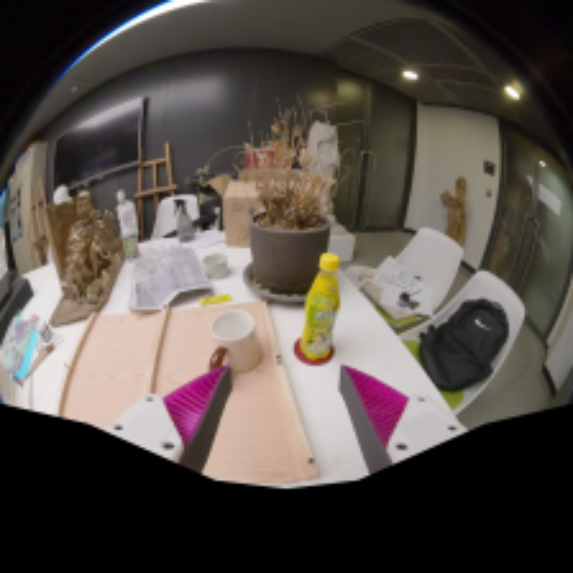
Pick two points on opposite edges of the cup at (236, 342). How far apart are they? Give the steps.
Actual span ≈ 12.3 cm
Edges: (235, 372), (239, 310)
Span in the image = √((239 − 235)² + (372 − 310)²) = 62 px
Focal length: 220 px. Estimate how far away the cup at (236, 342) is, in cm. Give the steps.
Depth = focal length × actual span / span in the image = 220 × 12.3 / 62 = 43.6 cm
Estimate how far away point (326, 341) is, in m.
0.427
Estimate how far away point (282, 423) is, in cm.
32.9
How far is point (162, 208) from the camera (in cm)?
162.0
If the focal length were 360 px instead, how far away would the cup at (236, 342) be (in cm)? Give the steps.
Depth = focal length × actual span / span in the image = 360 × 12.3 / 62 = 71.4 cm
